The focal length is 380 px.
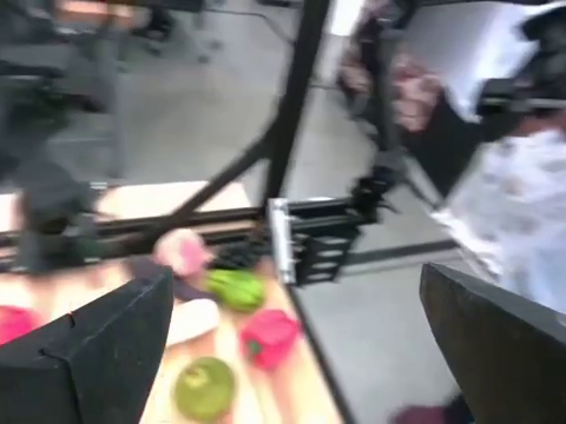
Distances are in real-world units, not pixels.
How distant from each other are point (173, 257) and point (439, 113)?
2317 mm

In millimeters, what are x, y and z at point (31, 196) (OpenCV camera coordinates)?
(-352, -22, 511)

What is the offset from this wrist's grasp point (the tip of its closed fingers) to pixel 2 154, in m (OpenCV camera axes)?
(-0.191, -0.058, 0.133)

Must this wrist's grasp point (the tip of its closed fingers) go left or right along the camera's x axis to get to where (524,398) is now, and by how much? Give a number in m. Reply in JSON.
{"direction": "right", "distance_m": 0.041}

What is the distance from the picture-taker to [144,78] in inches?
114.25

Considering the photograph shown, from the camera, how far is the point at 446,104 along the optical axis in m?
2.417

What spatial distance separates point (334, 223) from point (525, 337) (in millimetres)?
740

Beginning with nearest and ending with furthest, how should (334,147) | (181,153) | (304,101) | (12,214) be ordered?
(304,101) < (12,214) < (181,153) < (334,147)

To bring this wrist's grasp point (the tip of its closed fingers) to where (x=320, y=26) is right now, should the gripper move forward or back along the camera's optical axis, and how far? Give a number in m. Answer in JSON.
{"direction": "forward", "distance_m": 0.393}

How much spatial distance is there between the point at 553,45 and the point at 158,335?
0.689 m

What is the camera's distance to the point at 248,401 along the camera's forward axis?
1.722ft

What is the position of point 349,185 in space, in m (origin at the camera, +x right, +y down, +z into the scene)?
(0.430, -0.173, 2.530)

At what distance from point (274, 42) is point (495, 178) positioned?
2847mm

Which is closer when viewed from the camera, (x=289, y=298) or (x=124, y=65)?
(x=289, y=298)

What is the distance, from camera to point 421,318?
1812mm

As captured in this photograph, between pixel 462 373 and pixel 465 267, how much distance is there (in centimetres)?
228.2

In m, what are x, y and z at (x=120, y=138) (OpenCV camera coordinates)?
(-0.990, -0.449, 2.271)

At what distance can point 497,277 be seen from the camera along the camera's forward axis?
213.1 cm

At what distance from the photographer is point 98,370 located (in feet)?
0.214

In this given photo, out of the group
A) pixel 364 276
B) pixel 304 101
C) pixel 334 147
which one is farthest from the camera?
pixel 334 147

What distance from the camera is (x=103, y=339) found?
0.067m

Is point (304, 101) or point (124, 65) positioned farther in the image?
point (124, 65)

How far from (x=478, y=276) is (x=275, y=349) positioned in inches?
75.27

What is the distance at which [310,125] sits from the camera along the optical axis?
303.0 centimetres

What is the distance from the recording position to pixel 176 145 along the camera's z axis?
2.342 meters

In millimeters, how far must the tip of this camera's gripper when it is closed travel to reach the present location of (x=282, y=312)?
483

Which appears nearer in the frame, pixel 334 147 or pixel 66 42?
pixel 66 42
